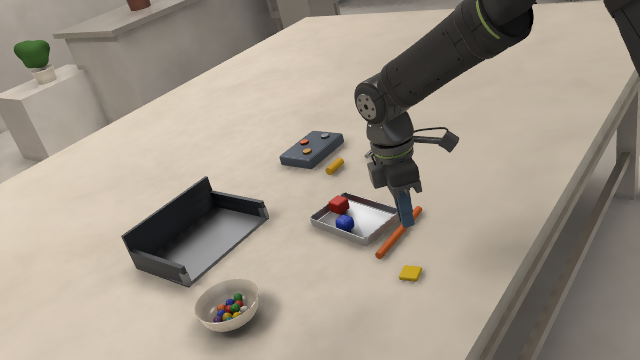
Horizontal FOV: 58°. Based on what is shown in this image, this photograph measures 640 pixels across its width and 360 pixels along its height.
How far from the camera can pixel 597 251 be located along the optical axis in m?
2.153

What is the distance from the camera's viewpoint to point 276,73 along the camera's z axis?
7.626 feet

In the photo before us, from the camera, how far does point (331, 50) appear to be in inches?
95.72

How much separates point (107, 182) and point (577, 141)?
1.309m

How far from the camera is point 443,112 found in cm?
164.5

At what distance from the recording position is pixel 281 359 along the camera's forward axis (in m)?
0.952

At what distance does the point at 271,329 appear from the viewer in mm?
1020

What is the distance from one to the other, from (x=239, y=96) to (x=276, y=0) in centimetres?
300.2

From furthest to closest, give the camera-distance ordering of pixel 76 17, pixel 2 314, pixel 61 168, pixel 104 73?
pixel 76 17
pixel 104 73
pixel 61 168
pixel 2 314

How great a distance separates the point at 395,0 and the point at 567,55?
4769 mm

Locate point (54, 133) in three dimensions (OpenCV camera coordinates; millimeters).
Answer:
(-1939, -340, 4229)

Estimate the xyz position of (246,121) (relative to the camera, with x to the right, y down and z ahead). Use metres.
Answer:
(-0.246, -0.195, 1.934)

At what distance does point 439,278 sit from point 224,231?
527 mm

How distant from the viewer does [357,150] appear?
5.113ft

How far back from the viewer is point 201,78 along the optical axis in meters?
2.506

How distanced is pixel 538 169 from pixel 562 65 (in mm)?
622

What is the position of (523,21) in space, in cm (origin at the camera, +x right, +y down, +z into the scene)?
(23.4, -18.2, 66.5)

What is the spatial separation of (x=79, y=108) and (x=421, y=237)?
3837mm

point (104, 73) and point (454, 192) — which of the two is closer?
point (454, 192)

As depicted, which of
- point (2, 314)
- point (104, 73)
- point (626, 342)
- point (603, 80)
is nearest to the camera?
point (2, 314)

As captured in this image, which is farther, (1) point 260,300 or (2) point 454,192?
(2) point 454,192

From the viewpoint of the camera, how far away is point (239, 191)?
1.506 meters
